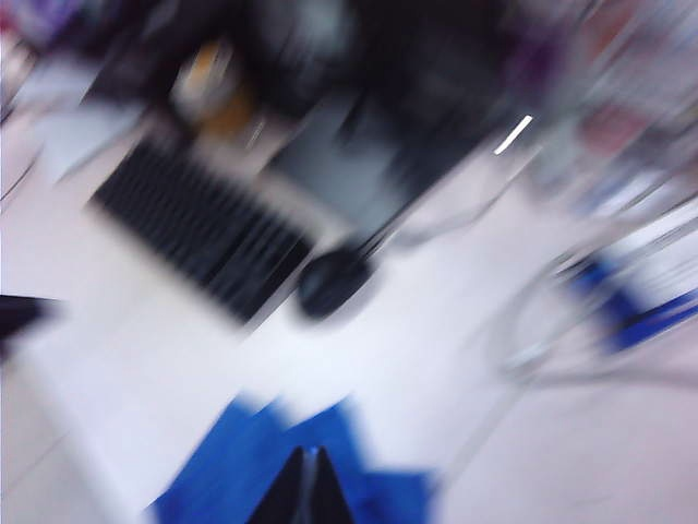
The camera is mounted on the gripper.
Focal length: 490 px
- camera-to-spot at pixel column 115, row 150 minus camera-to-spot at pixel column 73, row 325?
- The spot at pixel column 115, row 150 is farther from the camera than the spot at pixel column 73, row 325 by 17.7 cm.
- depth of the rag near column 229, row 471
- Along the camera's viewing axis, the rag near column 229, row 471 is 48.3 cm out.
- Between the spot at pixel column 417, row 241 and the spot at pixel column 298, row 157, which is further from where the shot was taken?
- For the spot at pixel column 298, row 157 versus the spot at pixel column 417, row 241, the deeper object is the spot at pixel column 298, row 157.
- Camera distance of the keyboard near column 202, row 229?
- The keyboard near column 202, row 229 appears at a camera distance of 63.4 cm.
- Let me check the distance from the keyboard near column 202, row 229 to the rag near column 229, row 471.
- The 3D distance between the keyboard near column 202, row 229 and the rag near column 229, row 471 comes to 29.5 cm.
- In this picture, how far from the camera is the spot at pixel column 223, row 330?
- The distance from the camera to the spot at pixel column 223, row 330 is 57.9 cm.
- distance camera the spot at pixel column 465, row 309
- Looking through the camera, the spot at pixel column 465, row 309 is about 51.0 cm away.
